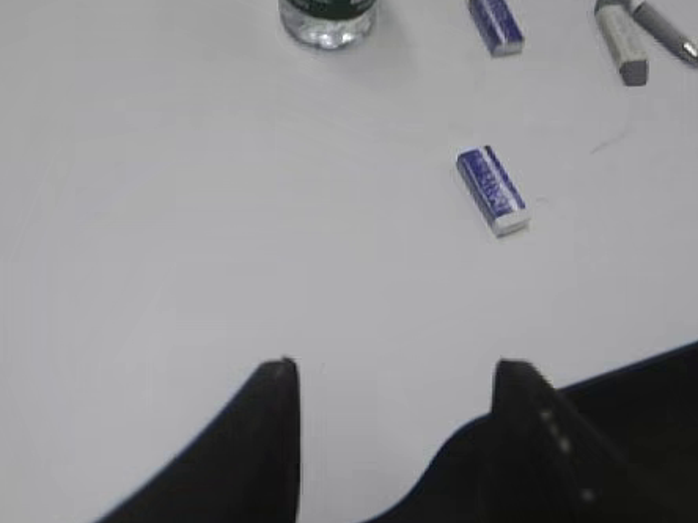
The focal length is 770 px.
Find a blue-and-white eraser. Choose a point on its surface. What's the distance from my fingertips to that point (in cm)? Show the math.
Where the fingertips would meet: at (391, 412), depth ≈ 12.0 cm
Blue-and-white eraser: at (505, 209), depth ≈ 40.7 cm
Ahead = object depth - fingertip depth = 40.7 - 12.0 = 28.7 cm
Right of the fingertips ≈ 6.5 cm
Down from the fingertips ≈ -3.1 cm
Total distance = √(ahead² + right² + down²) = √(28.7² + 6.5² + (-3.1)²) = 29.6 cm
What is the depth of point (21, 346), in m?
0.345
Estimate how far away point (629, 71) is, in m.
0.476
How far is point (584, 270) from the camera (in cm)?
40.5
